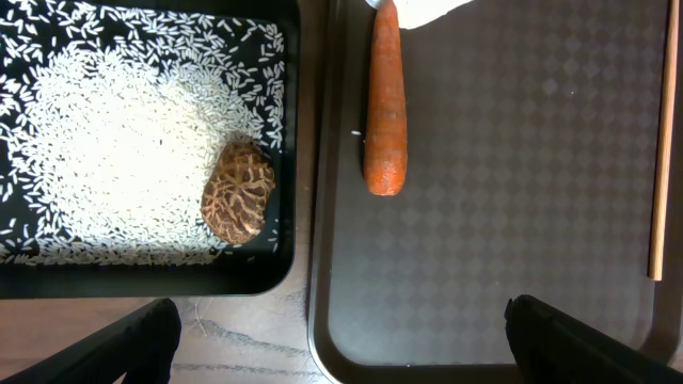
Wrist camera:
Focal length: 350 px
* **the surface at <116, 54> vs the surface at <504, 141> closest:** the surface at <116, 54>
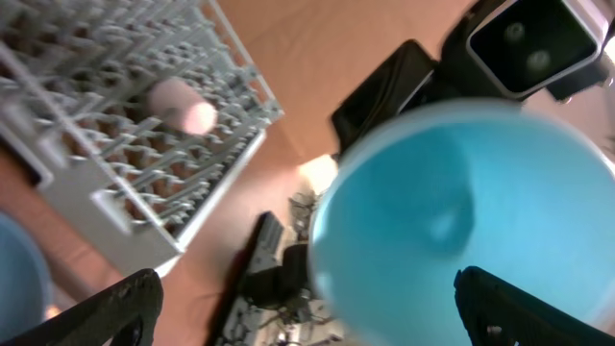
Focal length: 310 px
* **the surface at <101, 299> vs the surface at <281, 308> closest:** the surface at <101, 299>
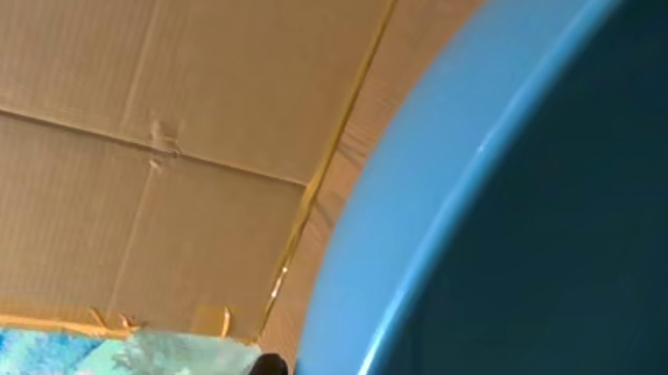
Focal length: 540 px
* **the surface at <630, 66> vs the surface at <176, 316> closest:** the surface at <630, 66>
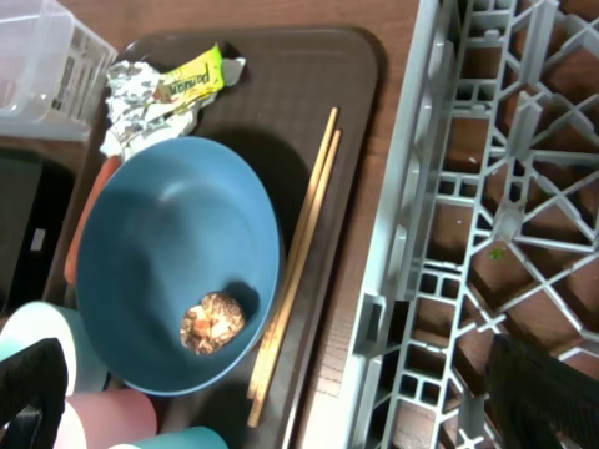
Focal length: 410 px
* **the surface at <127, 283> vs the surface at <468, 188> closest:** the surface at <468, 188>
